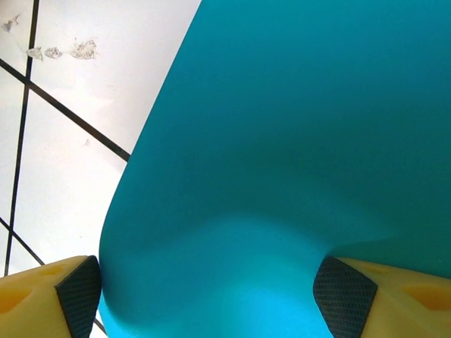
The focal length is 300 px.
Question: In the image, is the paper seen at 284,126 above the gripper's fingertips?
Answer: yes

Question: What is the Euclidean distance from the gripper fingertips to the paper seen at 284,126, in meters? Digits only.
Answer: 0.049

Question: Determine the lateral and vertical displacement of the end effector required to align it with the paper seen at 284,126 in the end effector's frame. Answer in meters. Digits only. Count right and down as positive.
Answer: [0.019, -0.043]

